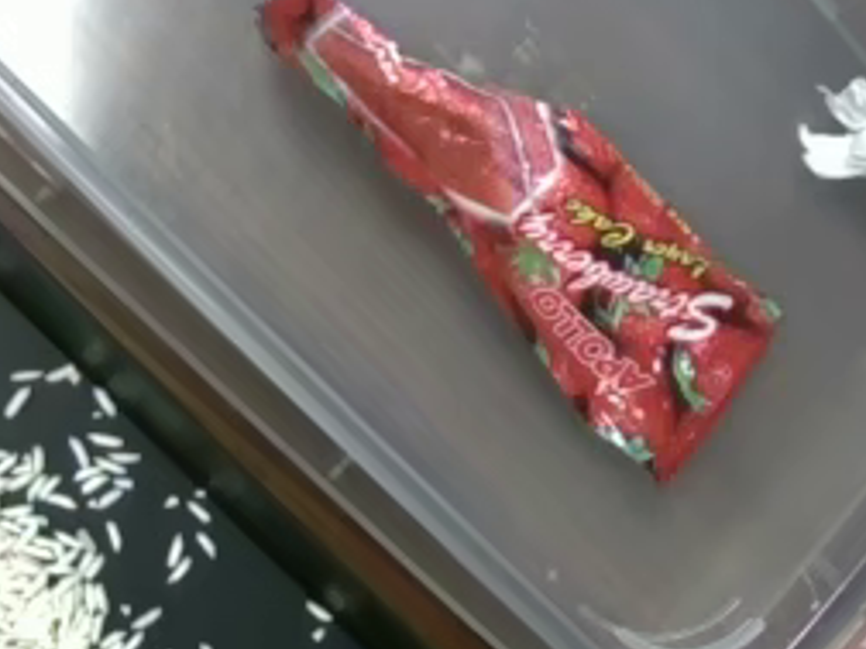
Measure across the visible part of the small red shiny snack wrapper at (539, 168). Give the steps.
True span ≈ 4.1 cm
Edge pixels: (464, 245), (587, 121)
Span in the image = √((587 - 464)² + (245 - 121)²) = 175 px
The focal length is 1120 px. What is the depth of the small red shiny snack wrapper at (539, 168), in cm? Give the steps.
Distance = focal length · true span / span in the image = 1120 · 4.1 / 175 = 26.2 cm
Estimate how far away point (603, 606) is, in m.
0.27
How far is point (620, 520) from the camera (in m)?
0.27
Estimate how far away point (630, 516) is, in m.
0.27
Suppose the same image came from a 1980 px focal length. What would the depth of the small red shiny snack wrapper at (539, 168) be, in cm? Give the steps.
Distance = focal length · true span / span in the image = 1980 · 4.1 / 175 = 46.4 cm
